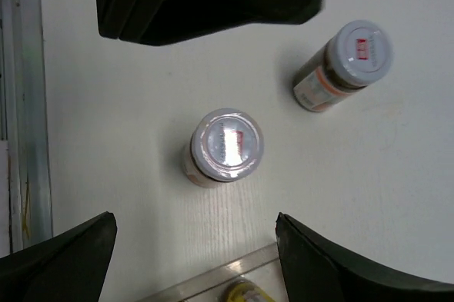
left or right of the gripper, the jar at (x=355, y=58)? right
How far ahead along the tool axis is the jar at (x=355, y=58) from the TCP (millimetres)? 190 millimetres
